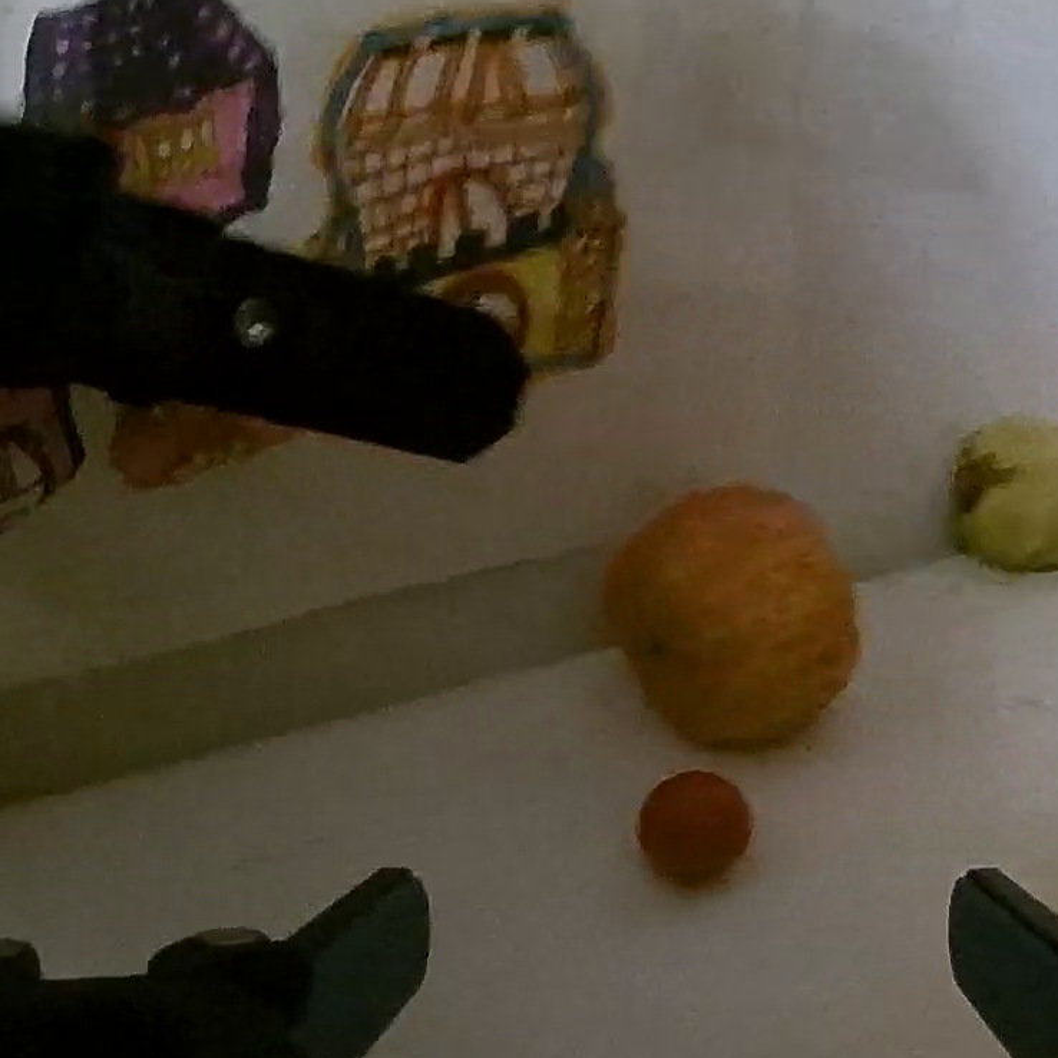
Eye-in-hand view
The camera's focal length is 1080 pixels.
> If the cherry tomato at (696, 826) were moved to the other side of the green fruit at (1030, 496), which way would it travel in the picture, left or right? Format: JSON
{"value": "right"}
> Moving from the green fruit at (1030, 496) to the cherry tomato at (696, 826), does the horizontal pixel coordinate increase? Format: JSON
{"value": "no"}
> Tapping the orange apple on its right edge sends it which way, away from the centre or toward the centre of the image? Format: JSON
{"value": "toward the centre"}
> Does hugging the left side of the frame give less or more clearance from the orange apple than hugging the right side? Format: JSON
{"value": "more"}
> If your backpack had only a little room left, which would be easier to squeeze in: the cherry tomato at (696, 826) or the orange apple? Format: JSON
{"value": "the cherry tomato"}
